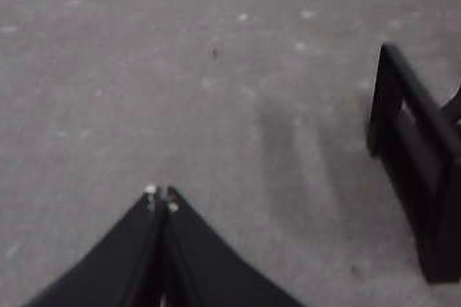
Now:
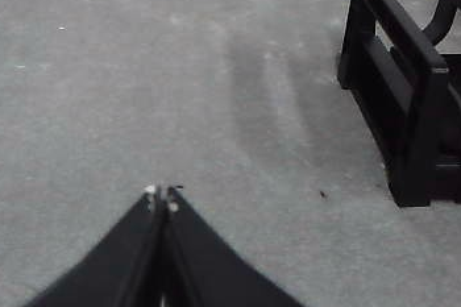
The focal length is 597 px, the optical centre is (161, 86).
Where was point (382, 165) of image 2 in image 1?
[412, 239]
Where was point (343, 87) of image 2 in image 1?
[372, 155]
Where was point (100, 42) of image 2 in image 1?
[136, 108]
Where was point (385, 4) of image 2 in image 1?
[410, 84]
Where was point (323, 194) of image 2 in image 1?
[354, 269]
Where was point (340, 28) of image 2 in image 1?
[369, 92]
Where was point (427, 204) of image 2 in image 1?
[457, 281]
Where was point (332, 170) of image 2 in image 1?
[363, 244]
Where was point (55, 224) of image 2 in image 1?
hidden
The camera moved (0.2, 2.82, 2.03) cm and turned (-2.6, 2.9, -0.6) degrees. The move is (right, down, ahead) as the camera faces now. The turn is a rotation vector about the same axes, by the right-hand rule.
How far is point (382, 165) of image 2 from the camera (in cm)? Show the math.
In image 1: (412, 239)
Lens distortion: small
Without the rotation = (412, 239) rotated by (2.6, -2.9, 0.6) degrees = (373, 210)
Disparity in y = 210 - 165 = 45 px
Pixels from centre = 210 - 86 = 124 px
Depth = (focal length · move down - pixels from centre · move ahead) / disparity = (597 · 2.82 - 124 · 2.03) / 45 = (1683.54 - 251.72) / 45 = 1431.82 / 45 = 31.8 cm
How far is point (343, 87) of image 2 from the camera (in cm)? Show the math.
In image 1: (372, 155)
Lens distortion: small
Without the rotation = (372, 155) rotated by (2.6, -2.9, 0.6) degrees = (337, 129)
Disparity in y = 129 - 87 = 42 px
Pixels from centre = 129 - 86 = 43 px
Depth = (focal length · move down - pixels from centre · move ahead) / disparity = (597 · 2.82 - 43 · 2.03) / 42 = (1683.54 - 87.29) / 42 = 1596.25 / 42 = 38.0 cm
